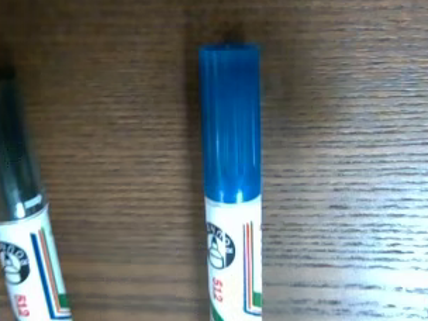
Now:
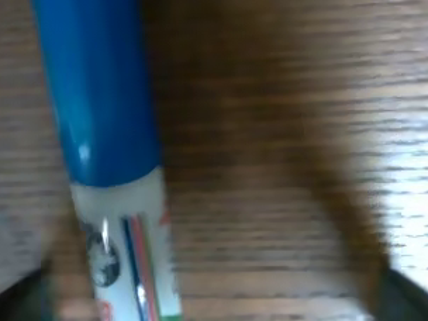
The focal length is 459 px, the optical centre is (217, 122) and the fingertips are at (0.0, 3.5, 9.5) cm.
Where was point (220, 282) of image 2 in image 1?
[285, 274]
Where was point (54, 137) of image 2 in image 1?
[191, 170]
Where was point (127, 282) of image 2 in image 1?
[238, 266]
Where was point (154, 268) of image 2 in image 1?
[254, 259]
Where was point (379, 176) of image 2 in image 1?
[397, 204]
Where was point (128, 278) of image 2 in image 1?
[240, 264]
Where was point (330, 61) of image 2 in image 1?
[370, 129]
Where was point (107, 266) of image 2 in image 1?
[225, 255]
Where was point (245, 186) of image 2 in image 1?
[309, 207]
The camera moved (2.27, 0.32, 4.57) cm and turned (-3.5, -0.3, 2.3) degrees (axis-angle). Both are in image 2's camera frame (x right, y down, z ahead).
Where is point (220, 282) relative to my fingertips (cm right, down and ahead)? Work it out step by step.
Same point in image 1: (285, 274)
Lens distortion: small
Without the rotation = (285, 274) rotated by (3.5, 0.3, -2.3) degrees = (292, 241)
Shift in x = 292 - 220 = 72 px
Pixels from centre = 292 - 217 = 75 px
Depth = (focal length * move right - pixels from centre * move ahead) / shift = (459 * 2.27 - 75 * 4.57) / 72 = (1041.93 - 342.75) / 72 = 699.18 / 72 = 9.7 cm
Right of the camera = (x - centre x) * depth / focal length = (220 - 217) * 9.7 / 459 = 0.1 cm
Down from the camera = (y - centre y) * depth / focal length = (282 - 122) * 9.7 / 459 = 3.4 cm
Offset = (right, down, depth) - fingertips = (0.1, 3.4, 9.7) - (0.0, 3.5, 9.5) = (0.1, -0.1, 0.2) cm
Is that point where the fingertips would close? yes
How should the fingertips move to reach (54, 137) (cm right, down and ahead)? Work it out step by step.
Same point in image 1: (191, 170)
Lens distortion: small
Without the rotation = (191, 170) rotated by (3.5, 0.3, -2.3) degrees = (195, 143)
Shift in x = 195 - 54 = 141 px
Pixels from centre = 195 - 217 = -22 px
Depth = (focal length * move right - pixels from centre * move ahead) / shift = (459 * 2.27 - (-22) * 4.57) / 141 = (1041.93 - (-100.54)) / 141 = 1142.47 / 141 = 8.1 cm
Right of the camera = (x - centre x) * depth / focal length = (54 - 217) * 8.1 / 459 = -2.9 cm
Down from the camera = (y - centre y) * depth / focal length = (137 - 122) * 8.1 / 459 = 0.3 cm
Offset = (right, down, depth) - fingertips = (-2.9, 0.3, 8.1) - (0.0, 3.5, 9.5) = (-2.9, -3.2, -1.4) cm
Is that point where the fingertips would close? no
